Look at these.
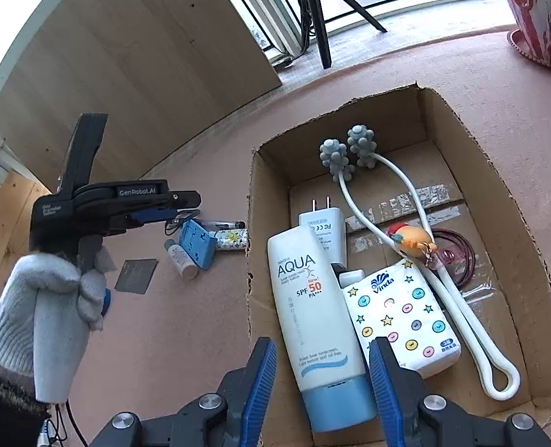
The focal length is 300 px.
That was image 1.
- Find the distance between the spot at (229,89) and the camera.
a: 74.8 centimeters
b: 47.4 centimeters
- b
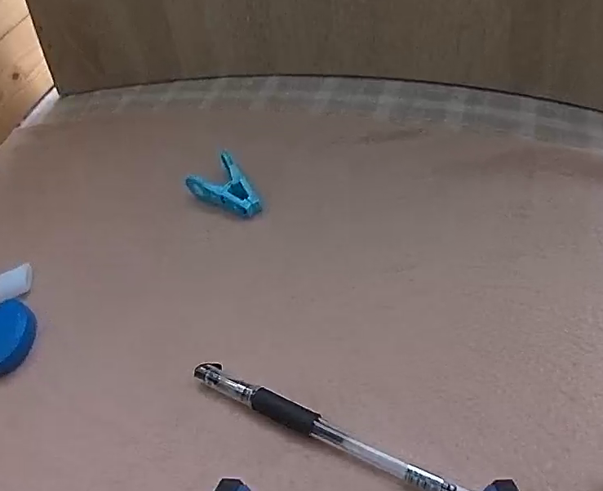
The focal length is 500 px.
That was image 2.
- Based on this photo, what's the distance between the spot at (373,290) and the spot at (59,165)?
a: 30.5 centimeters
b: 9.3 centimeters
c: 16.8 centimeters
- a
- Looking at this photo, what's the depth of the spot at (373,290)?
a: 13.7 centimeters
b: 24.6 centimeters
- b
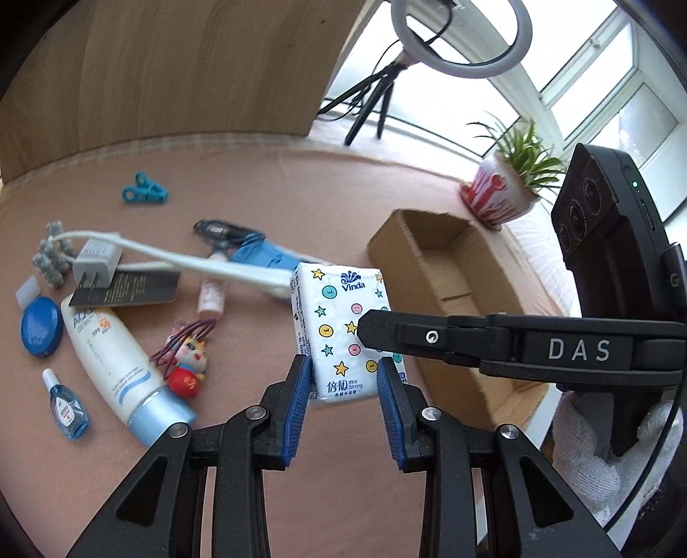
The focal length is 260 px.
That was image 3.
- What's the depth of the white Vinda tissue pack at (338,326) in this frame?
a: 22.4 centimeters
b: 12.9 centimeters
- b
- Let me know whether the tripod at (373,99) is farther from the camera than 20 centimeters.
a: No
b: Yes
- b
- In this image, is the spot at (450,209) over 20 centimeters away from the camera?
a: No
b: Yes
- b
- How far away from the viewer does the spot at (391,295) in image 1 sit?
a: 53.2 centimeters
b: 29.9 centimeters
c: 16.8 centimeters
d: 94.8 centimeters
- c
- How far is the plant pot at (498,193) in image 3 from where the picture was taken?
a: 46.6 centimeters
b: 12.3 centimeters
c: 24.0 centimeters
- a
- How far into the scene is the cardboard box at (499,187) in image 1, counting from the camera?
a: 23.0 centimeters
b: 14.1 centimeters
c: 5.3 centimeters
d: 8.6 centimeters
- b
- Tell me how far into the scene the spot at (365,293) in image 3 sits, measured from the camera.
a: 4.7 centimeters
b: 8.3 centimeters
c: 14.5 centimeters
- c
